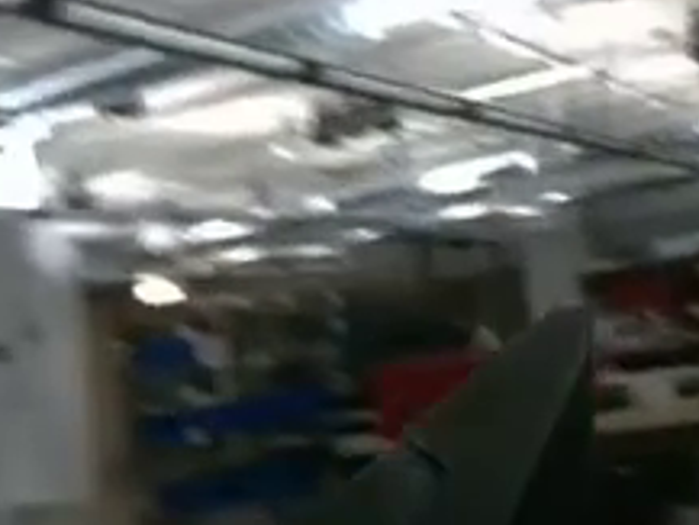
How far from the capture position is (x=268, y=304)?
5368 millimetres

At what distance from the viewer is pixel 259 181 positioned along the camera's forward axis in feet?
17.503

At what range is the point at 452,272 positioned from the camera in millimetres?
5117

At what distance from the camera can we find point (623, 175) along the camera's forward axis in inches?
193.61

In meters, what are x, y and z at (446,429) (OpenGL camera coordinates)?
(0.007, -0.012, -0.079)

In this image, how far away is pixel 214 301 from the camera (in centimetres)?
545.9

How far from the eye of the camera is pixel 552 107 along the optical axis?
16.172 feet

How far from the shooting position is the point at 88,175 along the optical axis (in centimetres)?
551.6

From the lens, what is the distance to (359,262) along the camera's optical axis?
5240 mm

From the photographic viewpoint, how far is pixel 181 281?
215.95 inches
